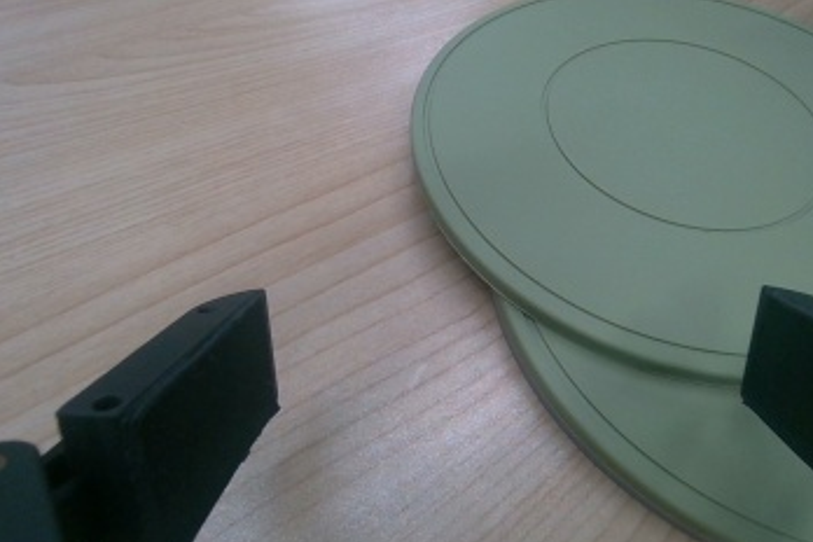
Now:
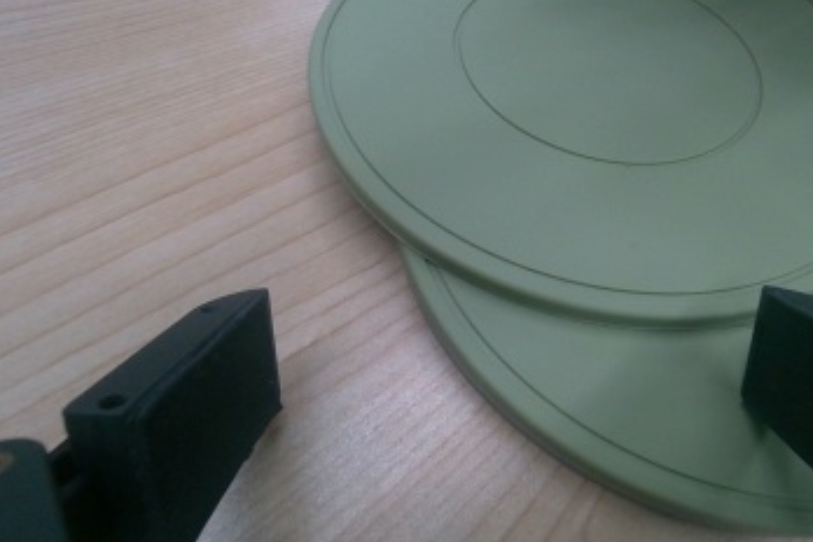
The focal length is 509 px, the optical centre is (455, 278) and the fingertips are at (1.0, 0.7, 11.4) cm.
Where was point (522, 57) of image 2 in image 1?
[604, 123]
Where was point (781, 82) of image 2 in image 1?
out of view
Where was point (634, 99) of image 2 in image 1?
[708, 167]
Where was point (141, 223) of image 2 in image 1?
[260, 267]
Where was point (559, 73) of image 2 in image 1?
[638, 140]
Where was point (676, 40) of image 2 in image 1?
[747, 113]
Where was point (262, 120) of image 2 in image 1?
[364, 174]
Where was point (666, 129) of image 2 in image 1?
[740, 198]
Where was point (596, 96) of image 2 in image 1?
[673, 164]
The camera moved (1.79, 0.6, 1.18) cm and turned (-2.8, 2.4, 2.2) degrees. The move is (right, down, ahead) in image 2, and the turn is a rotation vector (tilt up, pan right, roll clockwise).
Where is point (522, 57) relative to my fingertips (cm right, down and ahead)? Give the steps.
In image 1: (604, 123)
Lens distortion: small
Corrected for the turn = (604, 123) rotated by (2.8, -2.4, -2.2) degrees = (577, 92)
Disparity in x = 577 - 522 = 55 px
Pixels from centre = 577 - 455 = 122 px
Depth = (focal length · move right - pixels from centre · move ahead) / disparity = (509 · 1.79 - 122 · 1.18) / 55 = (911.11 - 143.96) / 55 = 767.15 / 55 = 13.9 cm
Right of the camera = (x - centre x) · depth / focal length = (522 - 455) · 13.9 / 509 = 1.8 cm
Down from the camera = (y - centre y) · depth / focal length = (57 - 278) · 13.9 / 509 = -6.0 cm
From the fingertips = (right, down, depth) - fingertips = (1.8, -6.0, 13.9) - (1.0, 0.7, 11.4) = (0.8, -6.7, 2.5) cm
Between the fingers? no
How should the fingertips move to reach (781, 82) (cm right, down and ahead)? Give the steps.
In image 1: out of view, so can't triangulate
Estimated depth ≈ 14.0 cm
Right of the camera = (x - centre x) · depth / focal length = (781 - 455) · 14.0 / 509 = 9.0 cm
Down from the camera = (y - centre y) · depth / focal length = (82 - 278) · 14.0 / 509 = -5.4 cm
From the fingertips = (right, down, depth) - fingertips = (9.0, -5.4, 14.0) - (1.0, 0.7, 11.4) = (8.0, -6.1, 2.6) cm
Between the fingers? no
